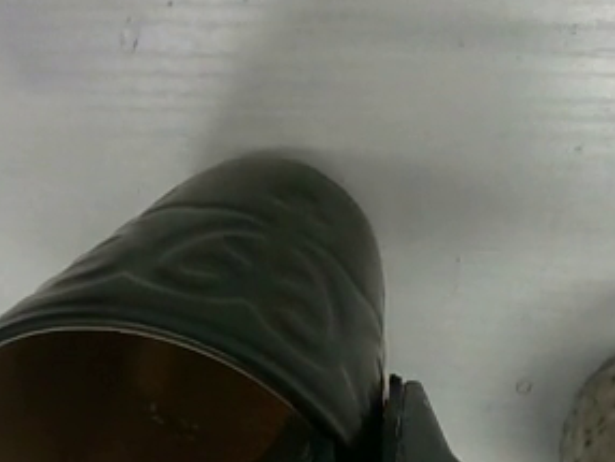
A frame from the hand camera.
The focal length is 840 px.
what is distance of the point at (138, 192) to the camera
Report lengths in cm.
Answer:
19.8 centimeters
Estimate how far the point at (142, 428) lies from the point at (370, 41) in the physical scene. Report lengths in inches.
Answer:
3.5 inches
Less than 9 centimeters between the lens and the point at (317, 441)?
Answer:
no
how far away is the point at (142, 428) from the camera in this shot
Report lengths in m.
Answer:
0.172 meters
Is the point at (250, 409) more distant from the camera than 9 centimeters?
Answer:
yes
